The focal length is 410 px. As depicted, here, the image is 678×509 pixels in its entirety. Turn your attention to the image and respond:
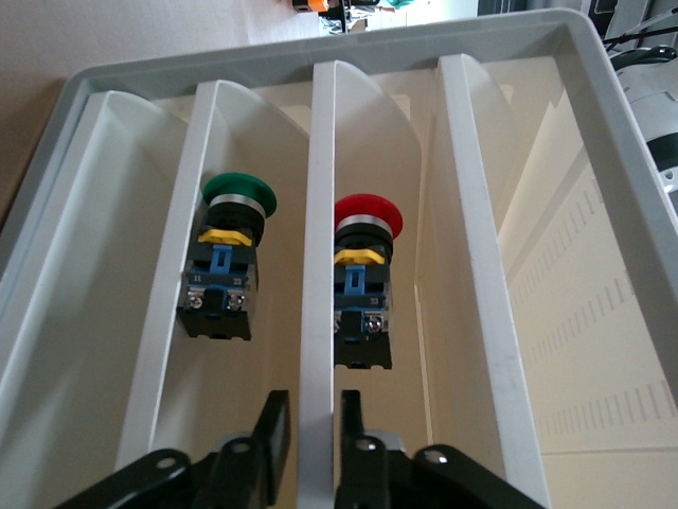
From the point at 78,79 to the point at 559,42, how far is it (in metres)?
0.266

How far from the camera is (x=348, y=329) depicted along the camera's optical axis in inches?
6.23

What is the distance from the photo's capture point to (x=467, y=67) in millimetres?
219

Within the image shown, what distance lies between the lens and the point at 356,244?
7.22 inches

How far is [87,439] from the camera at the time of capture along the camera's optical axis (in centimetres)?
20.2

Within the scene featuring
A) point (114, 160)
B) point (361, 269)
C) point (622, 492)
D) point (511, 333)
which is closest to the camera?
point (511, 333)

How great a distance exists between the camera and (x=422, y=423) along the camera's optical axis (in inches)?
17.20

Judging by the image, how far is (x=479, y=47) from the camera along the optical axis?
0.720 feet

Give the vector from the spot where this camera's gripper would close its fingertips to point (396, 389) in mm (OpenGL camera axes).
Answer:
(69, -78, -276)

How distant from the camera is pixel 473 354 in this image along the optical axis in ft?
0.534

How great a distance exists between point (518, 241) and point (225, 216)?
0.728 feet

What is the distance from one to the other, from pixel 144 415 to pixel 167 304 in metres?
0.043

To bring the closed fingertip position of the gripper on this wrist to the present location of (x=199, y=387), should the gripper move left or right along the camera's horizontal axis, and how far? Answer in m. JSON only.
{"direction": "left", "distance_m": 0.058}

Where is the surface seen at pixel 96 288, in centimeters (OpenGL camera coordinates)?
(-13.0, -1.6, -21.6)

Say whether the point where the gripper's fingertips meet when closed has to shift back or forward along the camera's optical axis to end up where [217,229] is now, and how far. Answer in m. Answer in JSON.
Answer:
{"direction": "forward", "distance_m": 0.025}

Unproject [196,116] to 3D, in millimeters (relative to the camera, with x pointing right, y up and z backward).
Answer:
(-77, 75, -215)

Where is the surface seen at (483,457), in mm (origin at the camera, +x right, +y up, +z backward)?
(53, -74, -153)

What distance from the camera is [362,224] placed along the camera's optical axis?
0.189 metres

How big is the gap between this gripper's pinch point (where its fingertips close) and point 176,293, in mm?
76

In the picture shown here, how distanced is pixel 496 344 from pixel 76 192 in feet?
0.687

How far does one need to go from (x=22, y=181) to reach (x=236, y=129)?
11.2 cm

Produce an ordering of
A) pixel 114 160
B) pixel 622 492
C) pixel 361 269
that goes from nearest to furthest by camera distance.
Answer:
pixel 361 269, pixel 622 492, pixel 114 160

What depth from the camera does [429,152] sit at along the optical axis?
10.29 inches

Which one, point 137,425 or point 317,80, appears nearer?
point 137,425

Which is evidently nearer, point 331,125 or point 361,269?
point 361,269

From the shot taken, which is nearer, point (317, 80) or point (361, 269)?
point (361, 269)

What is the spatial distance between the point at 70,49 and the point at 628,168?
0.978 ft
